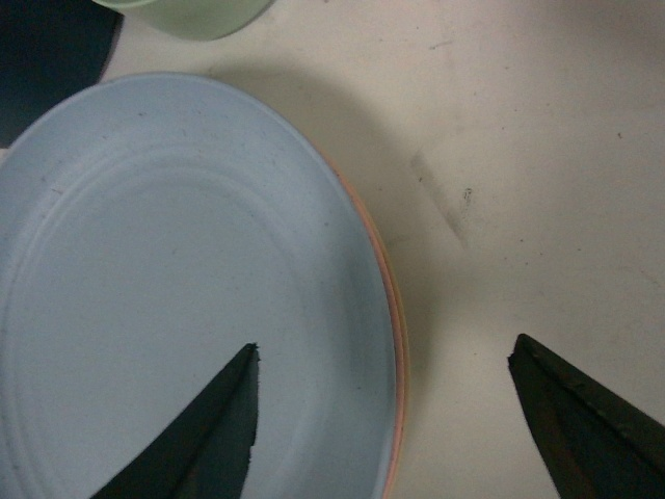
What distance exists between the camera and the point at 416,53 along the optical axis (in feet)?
0.556

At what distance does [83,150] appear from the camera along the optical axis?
0.193 metres

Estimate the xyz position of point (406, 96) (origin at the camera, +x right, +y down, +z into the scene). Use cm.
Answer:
(3.0, -6.5, 16.9)

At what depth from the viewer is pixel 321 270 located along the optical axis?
0.158 metres

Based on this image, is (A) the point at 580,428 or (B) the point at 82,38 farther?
(B) the point at 82,38

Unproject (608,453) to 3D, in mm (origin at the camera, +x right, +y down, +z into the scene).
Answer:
(47, 34, 70)

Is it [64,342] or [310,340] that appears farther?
[64,342]

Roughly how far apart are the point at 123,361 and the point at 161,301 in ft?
0.112

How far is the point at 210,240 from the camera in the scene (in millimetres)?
182

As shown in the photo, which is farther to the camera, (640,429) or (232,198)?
(232,198)

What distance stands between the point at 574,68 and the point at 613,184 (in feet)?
0.147

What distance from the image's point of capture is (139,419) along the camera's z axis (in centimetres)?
18.3

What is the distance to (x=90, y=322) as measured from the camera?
0.656 ft

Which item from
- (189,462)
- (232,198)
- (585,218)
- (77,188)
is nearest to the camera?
(189,462)

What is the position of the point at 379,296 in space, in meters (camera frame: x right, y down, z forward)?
(0.015, 0.013, 0.129)

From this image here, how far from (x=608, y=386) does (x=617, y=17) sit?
127 millimetres

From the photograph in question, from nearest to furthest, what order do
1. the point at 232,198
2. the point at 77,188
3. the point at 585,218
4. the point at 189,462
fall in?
the point at 189,462, the point at 585,218, the point at 232,198, the point at 77,188

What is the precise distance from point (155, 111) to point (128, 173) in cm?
3.8

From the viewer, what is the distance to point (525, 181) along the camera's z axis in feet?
0.490

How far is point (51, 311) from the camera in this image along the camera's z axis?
0.208 meters

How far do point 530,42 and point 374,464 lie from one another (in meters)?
0.158

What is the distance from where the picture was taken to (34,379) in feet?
0.678

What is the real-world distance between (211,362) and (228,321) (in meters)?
0.019
